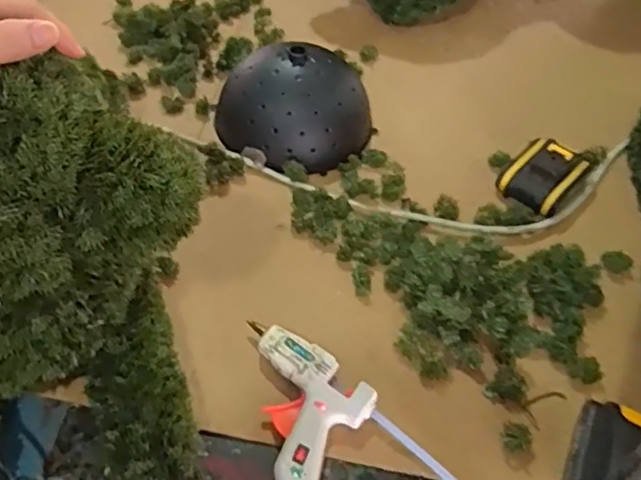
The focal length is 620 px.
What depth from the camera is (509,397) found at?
61.2 centimetres

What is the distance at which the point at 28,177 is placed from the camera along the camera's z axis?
1.124 ft

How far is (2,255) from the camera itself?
0.35 m

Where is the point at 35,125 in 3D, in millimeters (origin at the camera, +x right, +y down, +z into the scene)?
(-168, -67, 344)

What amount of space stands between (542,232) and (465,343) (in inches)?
8.25

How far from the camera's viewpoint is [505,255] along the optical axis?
68.5cm

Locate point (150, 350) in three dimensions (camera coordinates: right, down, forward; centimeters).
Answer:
(-14.7, 9.4, 53.3)

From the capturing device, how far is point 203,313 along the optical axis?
64.0 cm

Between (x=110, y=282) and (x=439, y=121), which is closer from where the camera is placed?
(x=110, y=282)

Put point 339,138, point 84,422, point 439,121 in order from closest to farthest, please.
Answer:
point 84,422 < point 339,138 < point 439,121

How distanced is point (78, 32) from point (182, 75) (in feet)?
0.78

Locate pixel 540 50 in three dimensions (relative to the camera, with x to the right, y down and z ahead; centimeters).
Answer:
(34.2, -30.1, 97.9)

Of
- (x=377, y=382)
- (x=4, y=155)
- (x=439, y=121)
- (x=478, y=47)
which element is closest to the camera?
(x=4, y=155)

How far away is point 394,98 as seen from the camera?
0.93 m

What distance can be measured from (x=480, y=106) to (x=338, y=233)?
37.2 centimetres

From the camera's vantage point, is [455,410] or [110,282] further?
[455,410]

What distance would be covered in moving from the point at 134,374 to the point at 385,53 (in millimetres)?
664

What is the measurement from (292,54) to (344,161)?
14.9 cm

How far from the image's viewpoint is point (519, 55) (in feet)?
3.22

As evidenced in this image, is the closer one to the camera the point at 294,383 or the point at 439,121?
the point at 294,383

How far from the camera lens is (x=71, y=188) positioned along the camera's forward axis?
371mm

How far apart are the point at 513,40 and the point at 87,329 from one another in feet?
2.73

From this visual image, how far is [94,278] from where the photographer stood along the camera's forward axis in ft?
1.57
